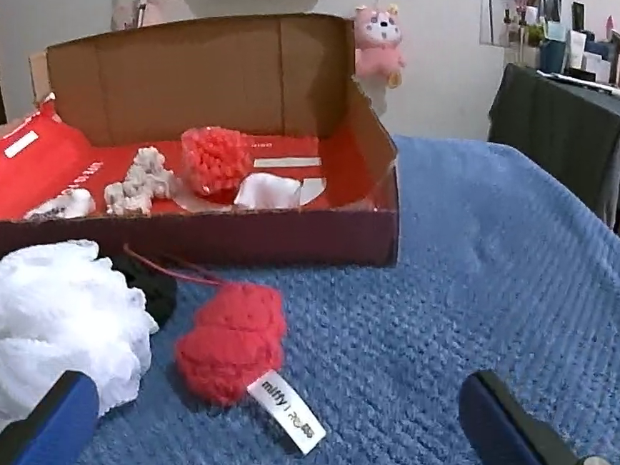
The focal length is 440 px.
the black scrunchie z distance from camera	8.5 inches
the cardboard tray z distance from camera	17.5 inches
the red knitted toy at (213, 154) z distance from camera	12.3 inches
width (the red knitted toy at (213, 154))	2.0 inches
